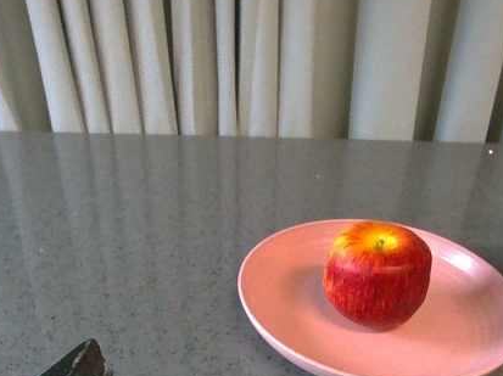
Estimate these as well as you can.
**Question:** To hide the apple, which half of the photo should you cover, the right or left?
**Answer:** right

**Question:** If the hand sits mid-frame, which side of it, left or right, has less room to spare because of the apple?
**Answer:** right

